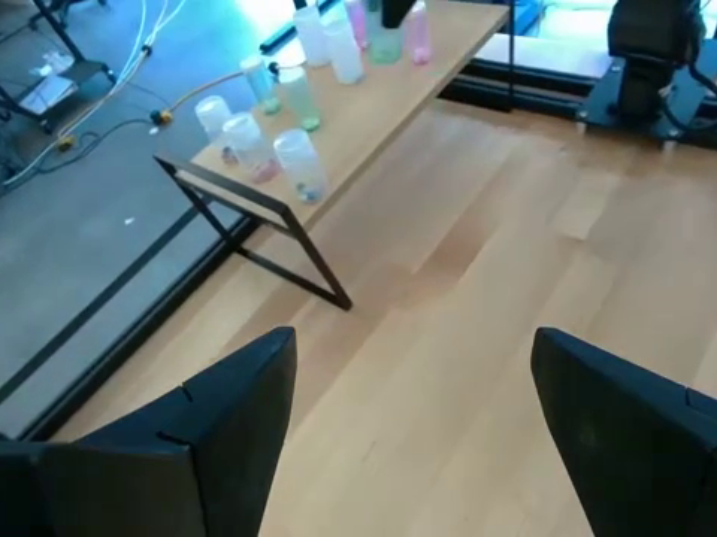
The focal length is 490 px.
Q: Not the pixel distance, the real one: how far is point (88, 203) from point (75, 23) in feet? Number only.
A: 8.4
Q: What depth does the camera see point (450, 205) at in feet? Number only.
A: 2.0
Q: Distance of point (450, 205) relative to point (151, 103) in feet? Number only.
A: 9.3
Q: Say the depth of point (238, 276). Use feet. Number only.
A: 2.1
